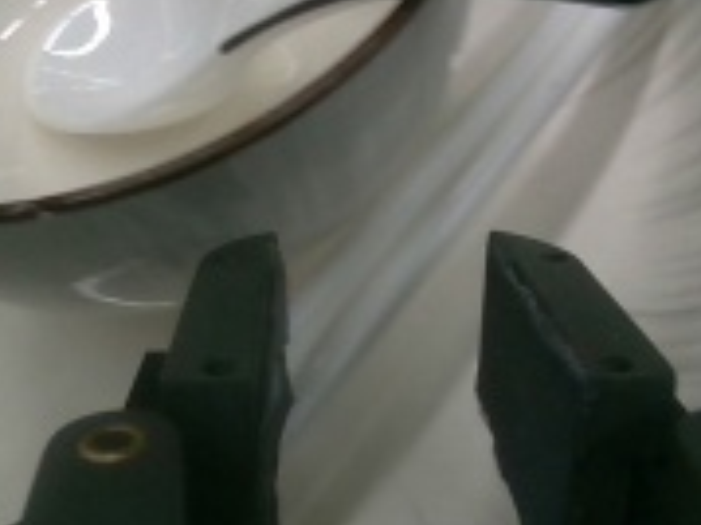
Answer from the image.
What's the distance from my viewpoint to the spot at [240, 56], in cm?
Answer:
~13.1 cm
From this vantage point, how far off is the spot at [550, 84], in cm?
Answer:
~17.0 cm
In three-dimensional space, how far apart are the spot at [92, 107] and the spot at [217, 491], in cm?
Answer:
~10.9 cm
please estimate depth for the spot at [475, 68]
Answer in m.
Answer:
~0.175 m
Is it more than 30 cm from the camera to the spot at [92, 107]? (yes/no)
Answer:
no
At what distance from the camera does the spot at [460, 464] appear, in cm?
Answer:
~14.4 cm
